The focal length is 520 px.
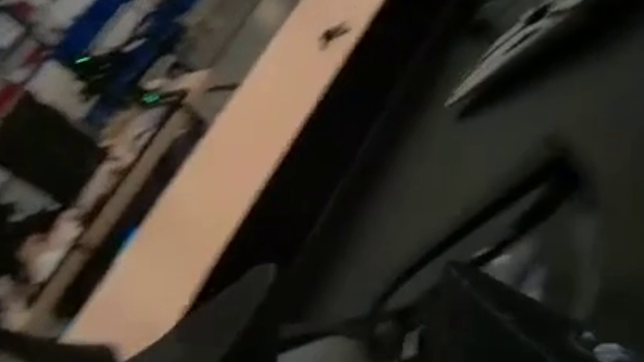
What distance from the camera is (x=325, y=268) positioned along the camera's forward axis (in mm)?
254

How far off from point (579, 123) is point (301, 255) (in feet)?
0.474

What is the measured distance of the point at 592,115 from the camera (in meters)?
0.197

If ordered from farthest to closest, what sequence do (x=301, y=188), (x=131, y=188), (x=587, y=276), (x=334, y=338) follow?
(x=131, y=188), (x=301, y=188), (x=334, y=338), (x=587, y=276)

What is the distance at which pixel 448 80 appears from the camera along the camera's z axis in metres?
0.276

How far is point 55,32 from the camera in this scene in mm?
4598

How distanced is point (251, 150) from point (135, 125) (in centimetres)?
120.2

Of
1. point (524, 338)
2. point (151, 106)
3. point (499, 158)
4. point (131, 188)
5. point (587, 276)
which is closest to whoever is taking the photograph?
point (524, 338)

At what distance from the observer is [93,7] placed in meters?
4.758

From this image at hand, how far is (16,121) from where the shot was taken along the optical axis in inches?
80.79

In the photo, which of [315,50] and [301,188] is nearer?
[301,188]

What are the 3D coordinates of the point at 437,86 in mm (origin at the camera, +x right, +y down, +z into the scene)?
(62, -50, 279)

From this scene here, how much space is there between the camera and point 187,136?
2.144 m

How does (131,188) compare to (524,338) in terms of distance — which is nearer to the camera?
(524,338)

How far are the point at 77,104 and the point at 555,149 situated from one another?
2.618 m

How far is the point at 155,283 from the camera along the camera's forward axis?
1.241m

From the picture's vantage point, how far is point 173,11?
5125mm

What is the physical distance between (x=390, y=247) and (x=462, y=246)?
0.134 feet

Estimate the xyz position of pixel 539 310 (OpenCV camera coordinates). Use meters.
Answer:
(0.035, 0.021, 0.081)

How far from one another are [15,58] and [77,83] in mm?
2461

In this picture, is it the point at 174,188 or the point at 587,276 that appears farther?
the point at 174,188

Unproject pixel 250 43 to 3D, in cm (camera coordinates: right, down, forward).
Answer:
(-58.7, -111.7, 424.9)

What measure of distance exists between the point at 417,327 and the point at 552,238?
0.057 meters
